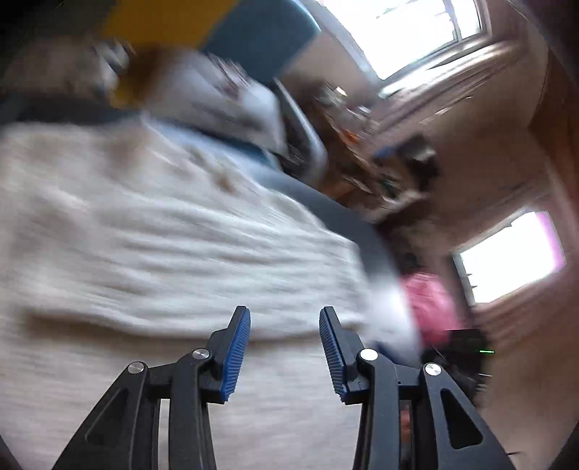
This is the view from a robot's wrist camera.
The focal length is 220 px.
camera to the surface at [428, 145] distance pls
(Unit: inches)
~73.4 in

Please tell me the depth of the surface at [324, 358] as seen from the camera. (Unit: inches)
~8.7 in

The surface at [346, 407] is how far from the surface at [413, 199]? (Unit: inches)
~96.2 in

Which would the camera see as farther away: the cream knitted sweater located at [163, 235] or the surface at [455, 296]?
the surface at [455, 296]

